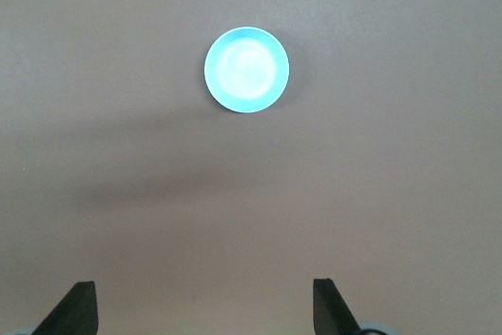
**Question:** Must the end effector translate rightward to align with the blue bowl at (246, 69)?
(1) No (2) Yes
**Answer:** (2)

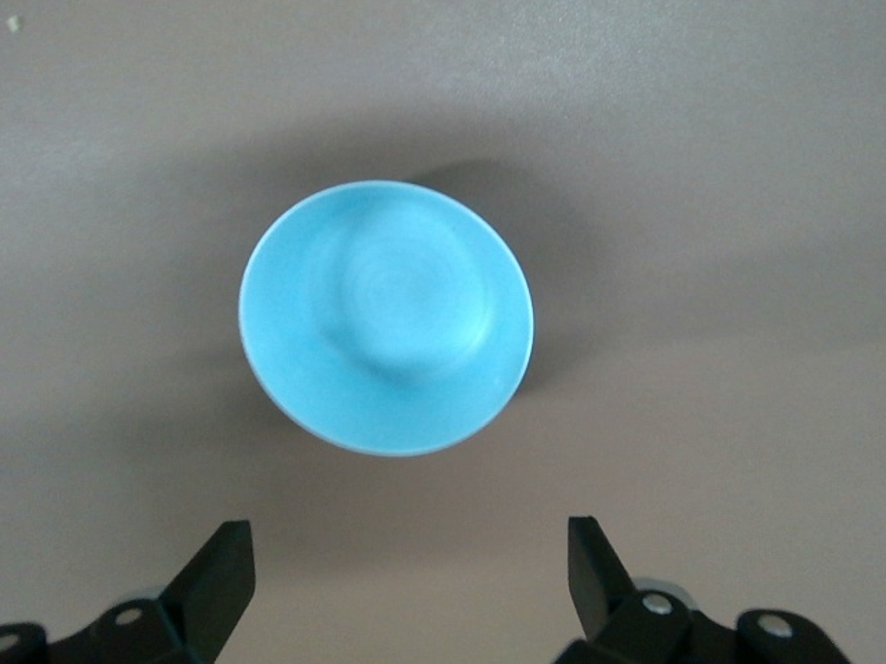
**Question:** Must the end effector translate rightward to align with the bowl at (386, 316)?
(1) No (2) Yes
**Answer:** (1)

